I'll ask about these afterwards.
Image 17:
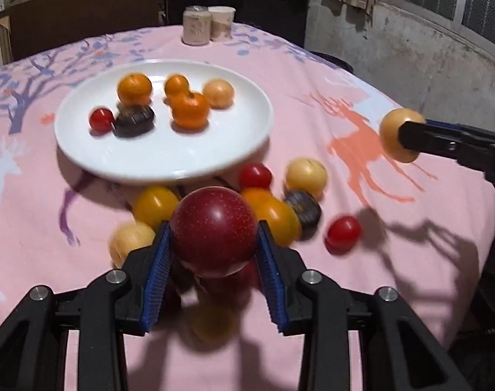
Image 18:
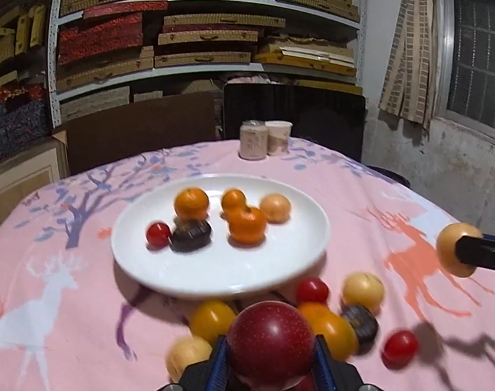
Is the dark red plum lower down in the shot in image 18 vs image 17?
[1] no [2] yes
[2] yes
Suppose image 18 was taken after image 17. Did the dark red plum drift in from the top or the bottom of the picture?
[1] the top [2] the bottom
[1] the top
